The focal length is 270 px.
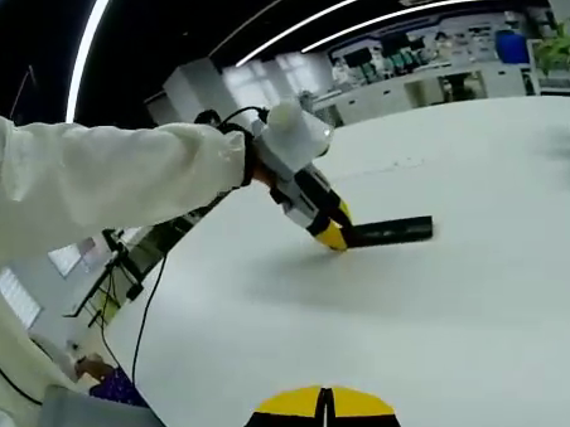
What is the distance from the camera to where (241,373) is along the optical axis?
258mm

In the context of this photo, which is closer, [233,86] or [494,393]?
[494,393]

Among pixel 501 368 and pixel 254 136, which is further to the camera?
pixel 254 136

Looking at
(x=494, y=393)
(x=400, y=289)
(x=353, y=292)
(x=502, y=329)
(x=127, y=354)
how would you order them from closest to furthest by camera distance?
(x=494, y=393) → (x=502, y=329) → (x=400, y=289) → (x=353, y=292) → (x=127, y=354)

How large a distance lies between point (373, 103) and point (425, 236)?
2.379 metres

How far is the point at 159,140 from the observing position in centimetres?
26.3

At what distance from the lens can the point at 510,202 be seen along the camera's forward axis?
261 millimetres

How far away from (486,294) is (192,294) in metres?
0.483

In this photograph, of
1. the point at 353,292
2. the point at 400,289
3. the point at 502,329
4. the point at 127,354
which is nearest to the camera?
the point at 502,329

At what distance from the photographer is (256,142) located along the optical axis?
29.9 centimetres

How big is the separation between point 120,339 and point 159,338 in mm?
196

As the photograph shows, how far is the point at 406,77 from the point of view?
204.2 centimetres

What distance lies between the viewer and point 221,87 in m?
3.529

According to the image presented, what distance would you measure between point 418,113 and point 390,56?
401.3 cm

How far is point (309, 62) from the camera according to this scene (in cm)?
482.1

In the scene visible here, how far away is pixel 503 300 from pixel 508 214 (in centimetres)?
13.8

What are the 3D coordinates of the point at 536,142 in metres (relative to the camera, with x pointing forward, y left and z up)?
(0.336, -0.479, 0.171)

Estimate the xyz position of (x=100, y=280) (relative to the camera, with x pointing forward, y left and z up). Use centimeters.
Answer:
(67.8, 59.6, -17.8)

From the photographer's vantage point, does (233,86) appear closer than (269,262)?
No

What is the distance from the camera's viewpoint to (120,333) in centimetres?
52.2

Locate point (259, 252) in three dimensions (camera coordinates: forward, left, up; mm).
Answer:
(481, 48, -71)

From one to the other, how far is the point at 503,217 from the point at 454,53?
2818 millimetres

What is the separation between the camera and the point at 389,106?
2.217m
